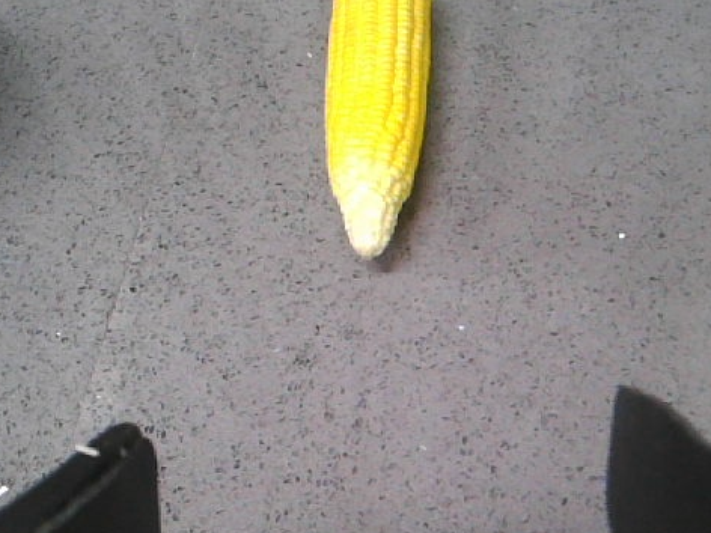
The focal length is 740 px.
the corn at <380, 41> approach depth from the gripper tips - 259mm
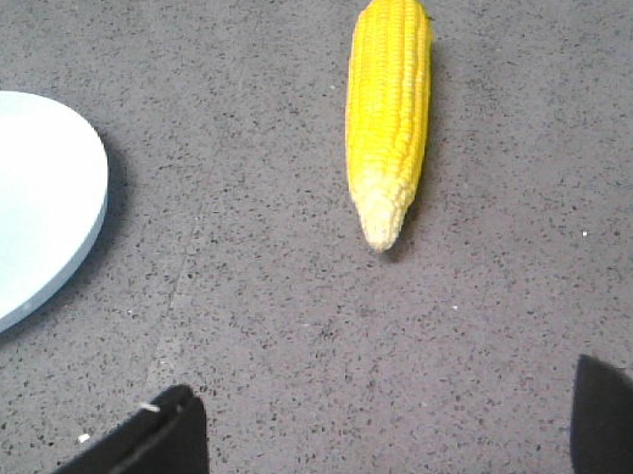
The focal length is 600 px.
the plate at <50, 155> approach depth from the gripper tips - 267mm
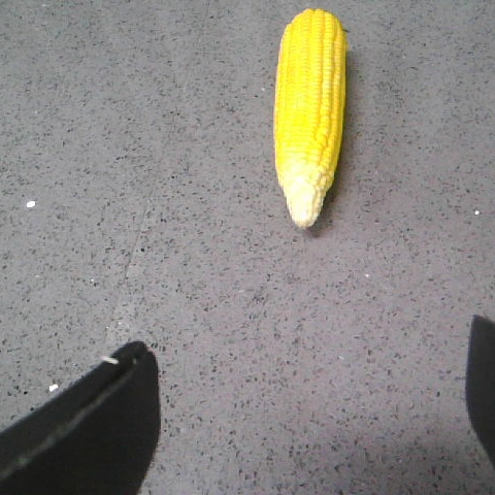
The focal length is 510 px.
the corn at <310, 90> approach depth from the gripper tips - 253mm
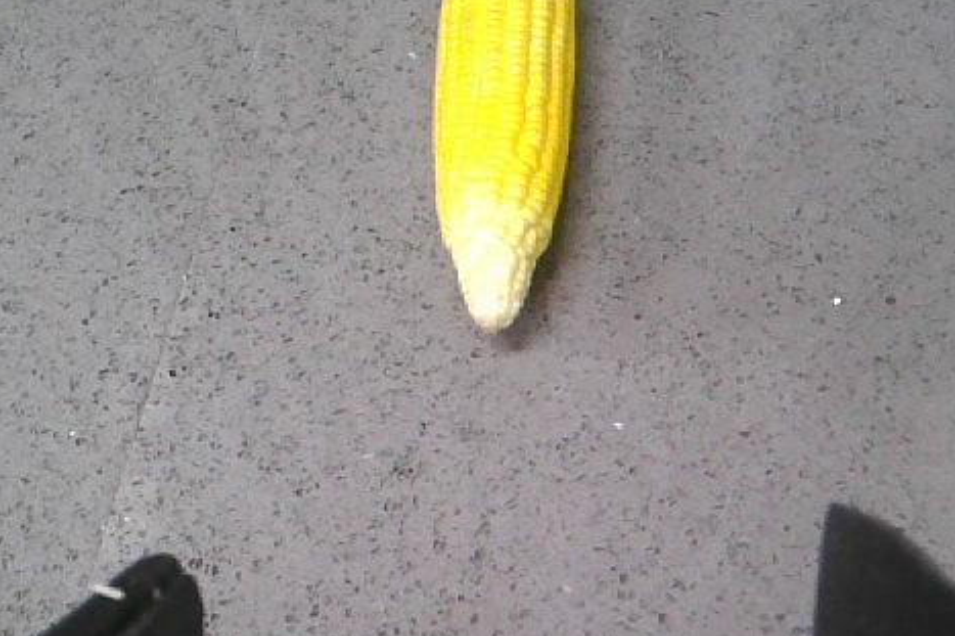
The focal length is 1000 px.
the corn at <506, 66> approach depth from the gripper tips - 248mm
